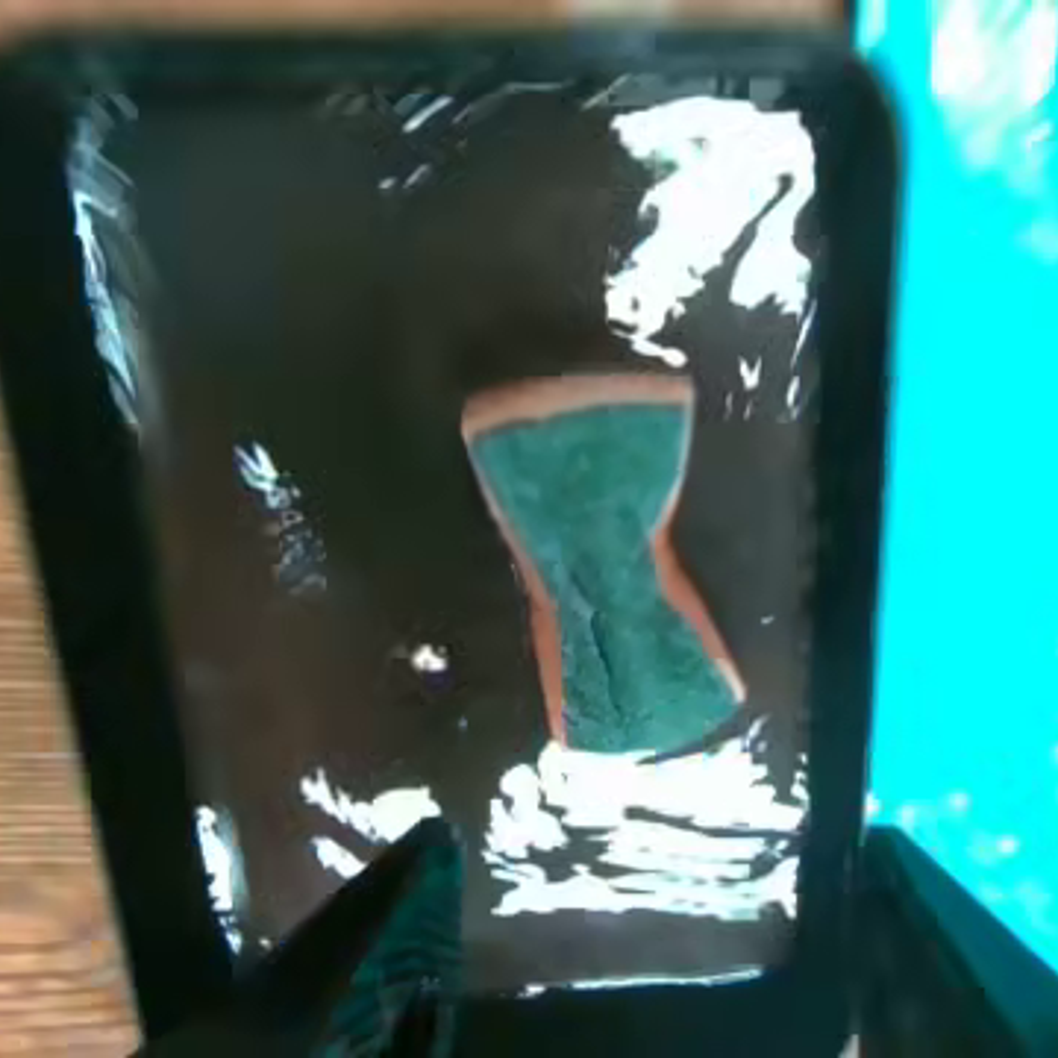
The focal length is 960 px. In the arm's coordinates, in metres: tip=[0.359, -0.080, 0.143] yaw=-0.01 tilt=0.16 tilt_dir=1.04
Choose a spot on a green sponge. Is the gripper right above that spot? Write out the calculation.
Green sponge: at (606, 574)
Spot straight below the gripper: (609, 497)
Error right in the image ≈ -0.001 m
Error up in the image ≈ -0.019 m
Image right, in the arm's axes = (cos(yaw), sin(yaw)) = (cos(-0.01), sin(-0.01)) = (1.000, -0.010)
Image up, in the arm's axes = (-sin(yaw), cos(yaw)) = (0.010, 1.000)
Move = error right · image right + error up · image up = -0.001 · (1.000, -0.010) + (-0.019) · (0.010, 1.000) = (-0.001, -0.019) m
New position = tip + move = (0.359, -0.080) + (-0.001, -0.019) = (0.358, -0.099) m
Length of the move = √((-0.001)² + (-0.019)²) = 0.019 m
Lined up (within 0.02 m)? 0.019 < 0.02, so yes
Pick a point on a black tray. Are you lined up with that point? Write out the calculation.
Black tray: at (104, 589)
Spot straight below the gripper: (609, 497)
Error right in the image ≈ -0.126 m
Error up in the image ≈ -0.026 m
Image right, in the arm's axes = (cos(yaw), sin(yaw)) = (cos(-0.01), sin(-0.01)) = (1.000, -0.010)
Image up, in the arm's axes = (-sin(yaw), cos(yaw)) = (0.010, 1.000)
Move = error right · image right + error up · image up = -0.126 · (1.000, -0.010) + (-0.026) · (0.010, 1.000) = (-0.126, -0.025) m
New position = tip + move = (0.359, -0.080) + (-0.126, -0.025) = (0.233, -0.105) m
Length of the move = √((-0.126)² + (-0.025)²) = 0.128 m
Lined up (within 0.02 m)? 0.128 ≥ 0.02, so no
